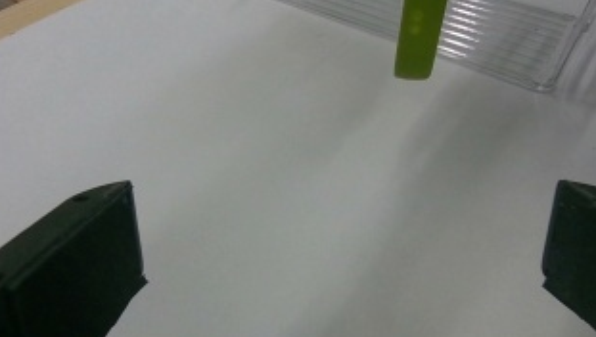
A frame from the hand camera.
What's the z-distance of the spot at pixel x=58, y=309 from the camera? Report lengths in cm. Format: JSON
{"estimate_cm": 6.5}
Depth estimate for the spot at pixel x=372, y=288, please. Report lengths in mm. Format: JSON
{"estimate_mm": 182}
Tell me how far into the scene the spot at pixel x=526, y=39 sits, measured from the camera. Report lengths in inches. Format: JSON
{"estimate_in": 11.2}
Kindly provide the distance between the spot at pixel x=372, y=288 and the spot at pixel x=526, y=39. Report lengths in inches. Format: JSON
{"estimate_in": 8.5}
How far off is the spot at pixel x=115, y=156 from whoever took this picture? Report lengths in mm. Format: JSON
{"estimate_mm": 242}
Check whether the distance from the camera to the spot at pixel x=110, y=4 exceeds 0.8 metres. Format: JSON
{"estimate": false}
